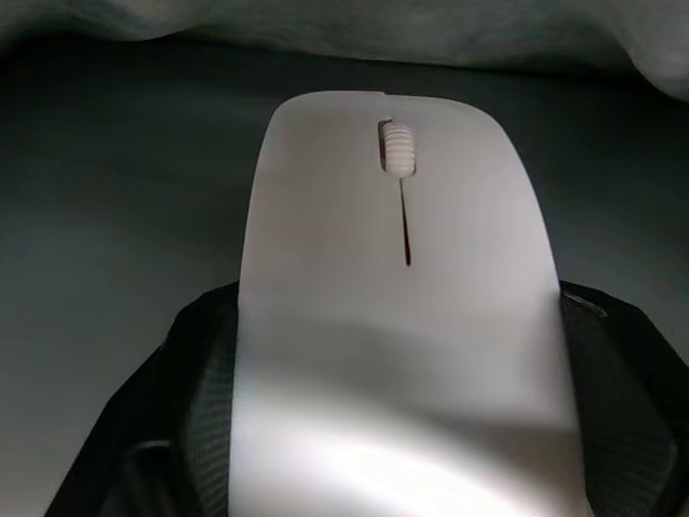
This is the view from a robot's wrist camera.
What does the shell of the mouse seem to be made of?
It seems to be made of smooth plastic.
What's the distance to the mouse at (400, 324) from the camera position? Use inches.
3.1
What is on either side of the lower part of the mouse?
There is a black gripper finger on each side of it.
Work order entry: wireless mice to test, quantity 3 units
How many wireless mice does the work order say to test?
The work order says to test 3 units.
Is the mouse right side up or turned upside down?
It is right side up, with its scroll wheel showing.
